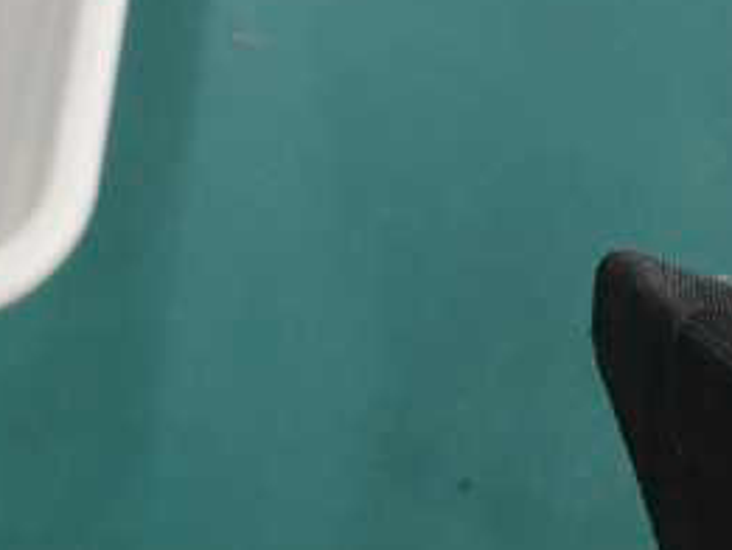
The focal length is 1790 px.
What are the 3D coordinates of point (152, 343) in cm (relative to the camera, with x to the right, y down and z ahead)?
(-4.6, 1.5, 38.1)

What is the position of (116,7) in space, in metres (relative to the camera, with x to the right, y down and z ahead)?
(-0.052, -0.056, 0.369)

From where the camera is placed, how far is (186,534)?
1.196ft

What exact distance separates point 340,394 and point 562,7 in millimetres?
110

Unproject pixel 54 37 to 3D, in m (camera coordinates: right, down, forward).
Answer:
(-0.067, -0.051, 0.382)

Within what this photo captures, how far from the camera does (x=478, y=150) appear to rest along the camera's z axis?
40.3 centimetres

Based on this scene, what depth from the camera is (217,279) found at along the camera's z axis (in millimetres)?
388

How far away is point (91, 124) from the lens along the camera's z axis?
35.7 cm

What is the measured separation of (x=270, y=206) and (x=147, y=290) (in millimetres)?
34

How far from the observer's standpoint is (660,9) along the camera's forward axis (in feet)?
1.378

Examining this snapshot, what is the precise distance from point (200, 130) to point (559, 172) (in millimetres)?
81

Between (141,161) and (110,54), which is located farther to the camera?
(141,161)

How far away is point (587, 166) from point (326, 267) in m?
0.064

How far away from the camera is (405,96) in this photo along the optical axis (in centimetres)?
40.8

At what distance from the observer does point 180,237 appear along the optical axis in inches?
15.41

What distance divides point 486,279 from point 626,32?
0.072 m

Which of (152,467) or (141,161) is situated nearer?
(152,467)

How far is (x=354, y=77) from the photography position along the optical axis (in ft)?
1.345

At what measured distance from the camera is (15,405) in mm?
374

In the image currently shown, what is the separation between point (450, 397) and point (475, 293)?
0.025m
